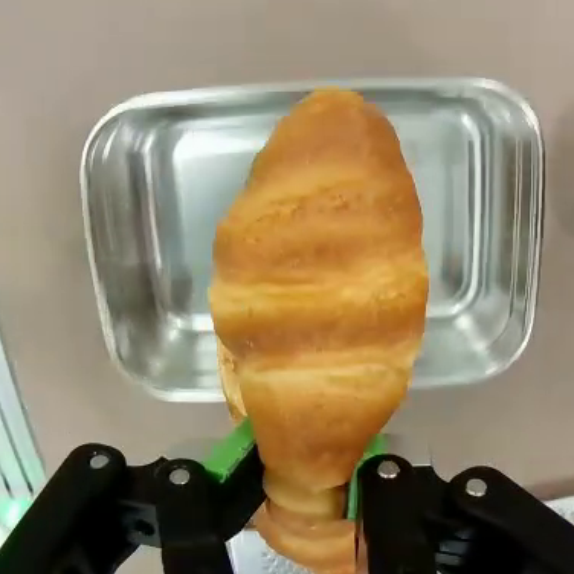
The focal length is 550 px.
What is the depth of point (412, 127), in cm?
25.4
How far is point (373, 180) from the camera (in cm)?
11.0
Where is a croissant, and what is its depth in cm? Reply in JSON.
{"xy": [316, 283], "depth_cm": 10.9}
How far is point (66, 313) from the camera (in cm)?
28.1
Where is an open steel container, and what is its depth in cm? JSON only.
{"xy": [141, 254], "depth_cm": 25.7}
